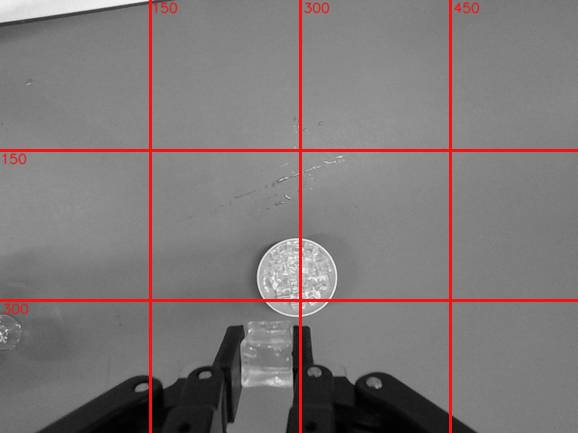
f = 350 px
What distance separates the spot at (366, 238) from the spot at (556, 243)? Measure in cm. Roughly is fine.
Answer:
In the real scene, the spot at (366, 238) and the spot at (556, 243) are separated by 35 cm, point to point.
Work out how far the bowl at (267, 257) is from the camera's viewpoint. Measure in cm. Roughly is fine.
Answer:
The depth at the bowl at (267, 257) is 59 cm.
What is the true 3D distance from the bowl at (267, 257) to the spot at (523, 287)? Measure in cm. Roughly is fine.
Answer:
Straight-line distance, the bowl at (267, 257) to the spot at (523, 287): 48 cm.
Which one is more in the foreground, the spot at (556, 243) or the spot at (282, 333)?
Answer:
Measured from the camera, the closer of the spot at (556, 243) and the spot at (282, 333) is the spot at (282, 333).
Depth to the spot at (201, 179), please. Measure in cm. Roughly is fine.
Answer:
The distance between the lens and the spot at (201, 179) is 62 cm.
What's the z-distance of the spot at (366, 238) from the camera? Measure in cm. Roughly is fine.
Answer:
From the look of it, the spot at (366, 238) is 63 cm from the camera.
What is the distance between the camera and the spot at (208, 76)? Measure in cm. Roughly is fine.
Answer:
Relative to the camera, the spot at (208, 76) sits at a depth of 61 cm.
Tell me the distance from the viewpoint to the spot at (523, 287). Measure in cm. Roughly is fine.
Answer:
Along the camera's viewing axis, the spot at (523, 287) is 64 cm out.
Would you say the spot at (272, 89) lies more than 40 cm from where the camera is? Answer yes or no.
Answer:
Yes.
